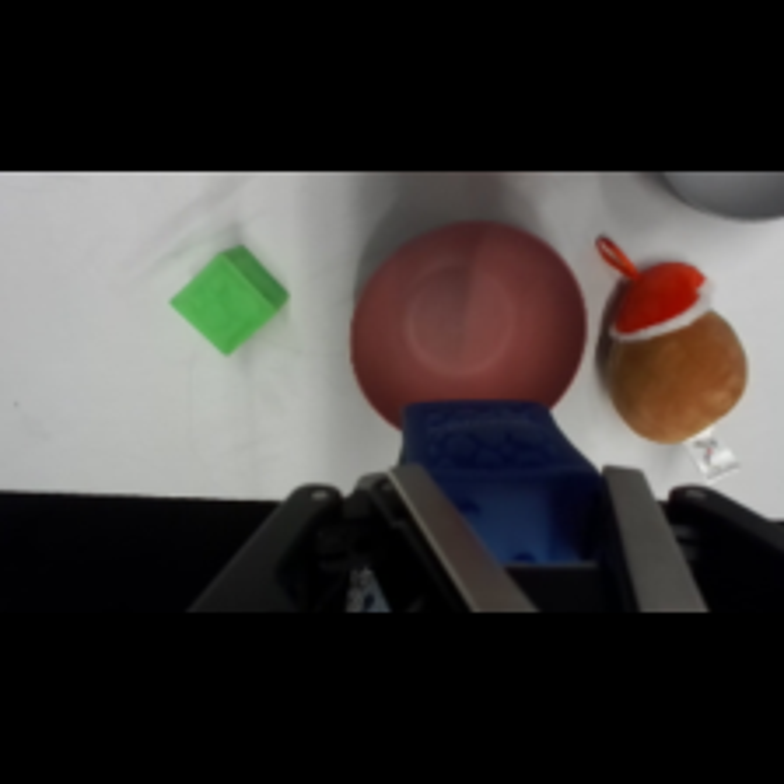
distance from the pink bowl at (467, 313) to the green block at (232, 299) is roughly 188 mm
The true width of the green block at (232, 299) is 64 mm.
